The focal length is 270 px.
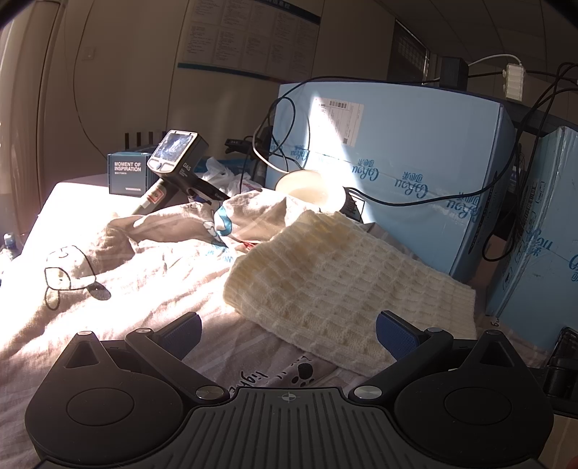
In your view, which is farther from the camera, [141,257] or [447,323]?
[141,257]

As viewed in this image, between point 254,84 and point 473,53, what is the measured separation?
10.285 ft

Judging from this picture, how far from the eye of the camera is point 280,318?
21.0cm

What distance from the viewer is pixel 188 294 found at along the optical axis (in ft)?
0.801

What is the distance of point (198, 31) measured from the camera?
131.5cm

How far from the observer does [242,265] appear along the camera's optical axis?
233mm

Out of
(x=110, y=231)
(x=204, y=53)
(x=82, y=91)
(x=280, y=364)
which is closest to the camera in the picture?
(x=280, y=364)

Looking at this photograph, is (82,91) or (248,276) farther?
(82,91)

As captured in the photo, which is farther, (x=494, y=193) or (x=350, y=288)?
(x=494, y=193)

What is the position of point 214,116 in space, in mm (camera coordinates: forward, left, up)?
(1716, 542, 948)

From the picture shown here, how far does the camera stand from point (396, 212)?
0.358 metres

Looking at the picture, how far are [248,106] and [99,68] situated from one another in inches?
45.38

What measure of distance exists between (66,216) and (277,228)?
16.70 inches

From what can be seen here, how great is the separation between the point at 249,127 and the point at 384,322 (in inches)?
81.62

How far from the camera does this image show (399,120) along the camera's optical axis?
12.76 inches

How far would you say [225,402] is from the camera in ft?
0.184

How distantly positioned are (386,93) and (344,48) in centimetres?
245.7

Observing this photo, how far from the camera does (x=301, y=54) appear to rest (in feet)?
6.067

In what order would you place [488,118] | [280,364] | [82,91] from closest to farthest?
[280,364] → [488,118] → [82,91]

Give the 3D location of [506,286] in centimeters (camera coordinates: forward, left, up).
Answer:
(24.9, -26.4, -4.6)

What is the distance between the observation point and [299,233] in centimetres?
28.6

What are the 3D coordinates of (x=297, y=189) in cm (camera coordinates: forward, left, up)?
(42.2, -1.2, 9.4)

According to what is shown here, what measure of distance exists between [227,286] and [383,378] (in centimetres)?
18.1
